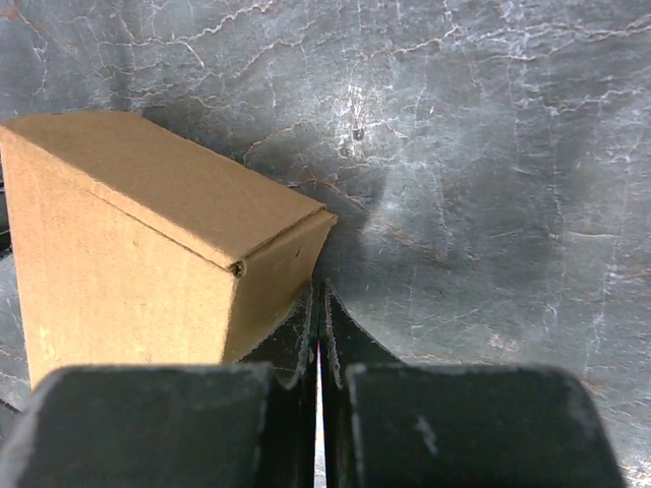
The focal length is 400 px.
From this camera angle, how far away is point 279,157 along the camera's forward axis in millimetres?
141

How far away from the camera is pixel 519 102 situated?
105mm

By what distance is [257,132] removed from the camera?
141 mm

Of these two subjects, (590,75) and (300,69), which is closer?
(590,75)

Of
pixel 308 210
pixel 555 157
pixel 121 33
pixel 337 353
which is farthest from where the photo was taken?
pixel 121 33

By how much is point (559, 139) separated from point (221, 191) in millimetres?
95

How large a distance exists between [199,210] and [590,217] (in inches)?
4.16

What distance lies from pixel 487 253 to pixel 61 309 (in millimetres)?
145

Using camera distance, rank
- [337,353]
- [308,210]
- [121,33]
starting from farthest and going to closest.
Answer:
[121,33]
[308,210]
[337,353]

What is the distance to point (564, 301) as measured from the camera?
0.386 feet

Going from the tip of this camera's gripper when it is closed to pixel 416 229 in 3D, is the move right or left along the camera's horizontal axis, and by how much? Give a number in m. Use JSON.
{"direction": "right", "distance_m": 0.032}

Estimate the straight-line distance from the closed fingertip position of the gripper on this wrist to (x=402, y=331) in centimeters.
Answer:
3.4

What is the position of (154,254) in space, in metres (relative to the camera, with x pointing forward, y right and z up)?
(0.105, -0.045, -0.003)

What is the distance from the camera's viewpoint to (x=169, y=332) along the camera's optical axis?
0.116 metres

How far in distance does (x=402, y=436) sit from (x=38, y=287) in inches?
5.88

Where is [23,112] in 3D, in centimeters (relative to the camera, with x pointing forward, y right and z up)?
(19.2, -14.6, 6.5)

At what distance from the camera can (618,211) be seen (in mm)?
104

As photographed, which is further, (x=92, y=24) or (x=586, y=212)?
(x=92, y=24)

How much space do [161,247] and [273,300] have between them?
0.037 metres

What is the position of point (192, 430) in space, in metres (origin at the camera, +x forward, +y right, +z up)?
(0.032, -0.011, -0.015)

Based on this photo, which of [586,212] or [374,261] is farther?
[374,261]

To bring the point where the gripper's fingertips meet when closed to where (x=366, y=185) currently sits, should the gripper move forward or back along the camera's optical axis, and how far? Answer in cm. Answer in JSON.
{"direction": "back", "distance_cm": 1.8}

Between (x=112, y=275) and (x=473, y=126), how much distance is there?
0.113 metres

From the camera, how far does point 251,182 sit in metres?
0.132

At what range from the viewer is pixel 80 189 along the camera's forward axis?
0.108 meters

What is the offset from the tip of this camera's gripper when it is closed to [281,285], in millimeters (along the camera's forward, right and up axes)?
(-27, -11, 6)

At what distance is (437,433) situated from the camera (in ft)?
0.106
